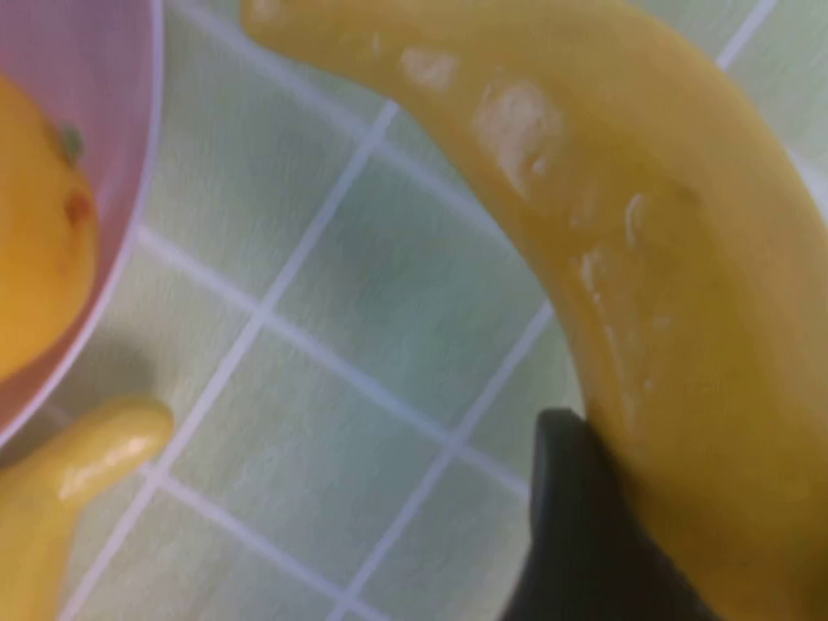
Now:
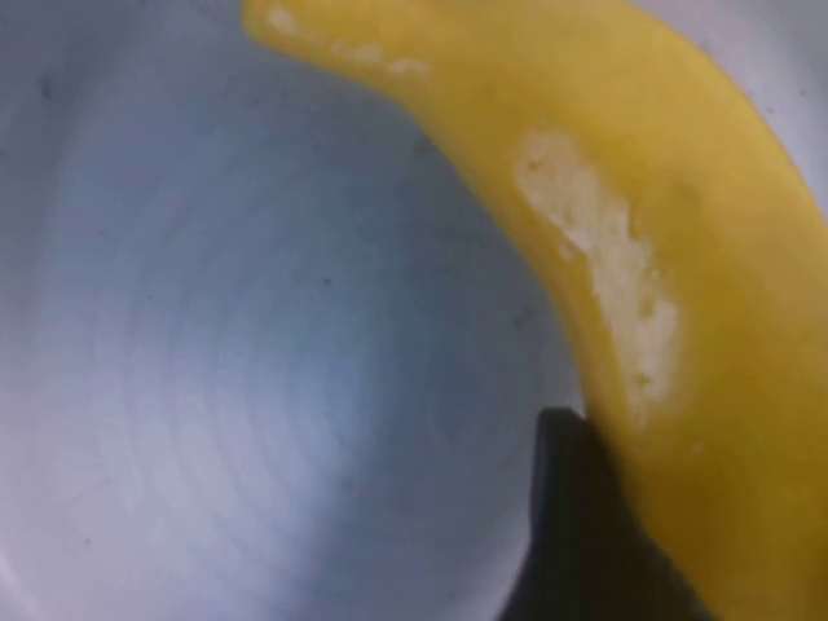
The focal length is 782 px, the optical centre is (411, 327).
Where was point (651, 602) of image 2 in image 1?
on the gripper
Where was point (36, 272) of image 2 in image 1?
out of view
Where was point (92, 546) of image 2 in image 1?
out of view
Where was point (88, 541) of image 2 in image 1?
out of view
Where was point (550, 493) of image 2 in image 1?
on the gripper
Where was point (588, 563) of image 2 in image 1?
on the gripper
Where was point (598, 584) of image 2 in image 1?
on the gripper
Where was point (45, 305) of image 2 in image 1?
out of view
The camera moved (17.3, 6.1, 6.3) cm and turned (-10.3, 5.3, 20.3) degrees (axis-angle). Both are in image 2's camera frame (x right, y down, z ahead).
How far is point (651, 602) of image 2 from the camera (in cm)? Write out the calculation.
In image 1: it moves with the camera, so can't triangulate
Depth by eye ≈ 6.7 cm
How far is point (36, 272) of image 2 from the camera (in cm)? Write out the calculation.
In image 1: out of view, so can't triangulate
Depth by eye ≈ 12.1 cm
